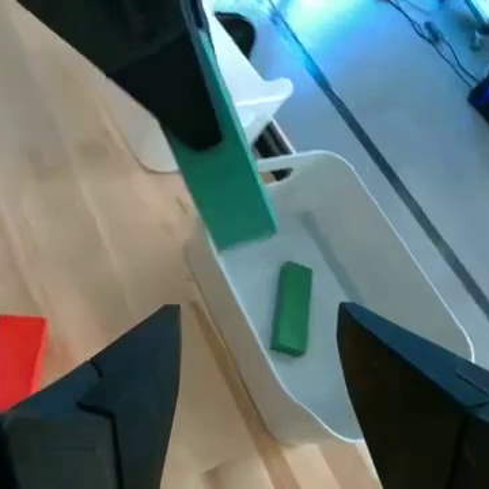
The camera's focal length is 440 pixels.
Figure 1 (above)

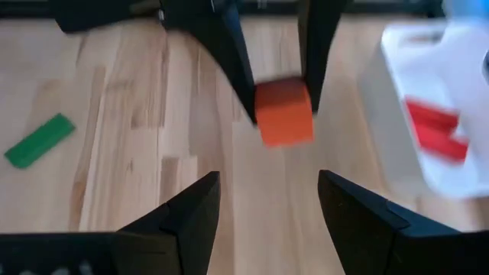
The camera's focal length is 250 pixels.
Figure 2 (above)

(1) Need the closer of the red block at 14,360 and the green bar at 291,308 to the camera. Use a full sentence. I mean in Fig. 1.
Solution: Between the red block at 14,360 and the green bar at 291,308, the one closer to the camera is the red block.
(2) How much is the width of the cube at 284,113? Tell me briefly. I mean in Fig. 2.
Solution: The width of the cube at 284,113 is 33 millimetres.
